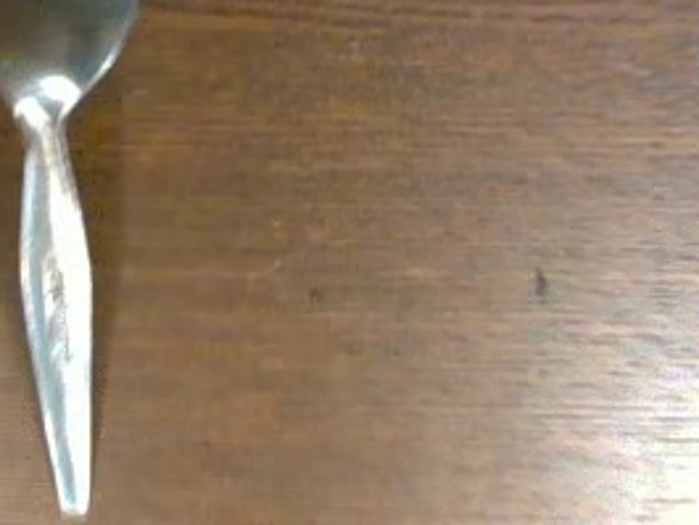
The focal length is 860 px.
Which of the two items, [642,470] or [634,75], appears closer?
[634,75]

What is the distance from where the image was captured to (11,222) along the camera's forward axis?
151mm

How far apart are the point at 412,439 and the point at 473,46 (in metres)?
0.079

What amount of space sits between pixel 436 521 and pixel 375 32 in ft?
0.345

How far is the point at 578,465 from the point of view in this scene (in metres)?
0.190

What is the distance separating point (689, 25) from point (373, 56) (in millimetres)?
52

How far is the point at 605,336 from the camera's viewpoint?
0.584 ft

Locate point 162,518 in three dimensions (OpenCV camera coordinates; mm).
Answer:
(-41, 56, 182)

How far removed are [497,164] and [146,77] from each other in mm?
64

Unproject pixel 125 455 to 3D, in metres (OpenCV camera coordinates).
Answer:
(-0.047, 0.041, 0.174)

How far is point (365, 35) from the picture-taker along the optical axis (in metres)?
0.148

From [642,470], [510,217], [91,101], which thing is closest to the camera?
[91,101]

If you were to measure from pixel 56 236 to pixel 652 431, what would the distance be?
127mm

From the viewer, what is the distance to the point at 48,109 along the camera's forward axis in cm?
13.1

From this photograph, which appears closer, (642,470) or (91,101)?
(91,101)

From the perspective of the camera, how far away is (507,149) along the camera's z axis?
0.160 metres

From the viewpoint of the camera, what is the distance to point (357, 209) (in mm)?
160

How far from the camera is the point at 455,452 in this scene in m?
0.185

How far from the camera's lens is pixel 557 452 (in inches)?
7.39

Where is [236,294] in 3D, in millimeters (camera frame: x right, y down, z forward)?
(-22, 6, 163)

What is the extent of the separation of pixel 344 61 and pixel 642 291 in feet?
0.239

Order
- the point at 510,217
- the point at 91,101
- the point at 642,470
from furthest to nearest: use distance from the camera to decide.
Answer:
the point at 642,470 → the point at 510,217 → the point at 91,101

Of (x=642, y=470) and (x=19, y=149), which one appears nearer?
(x=19, y=149)
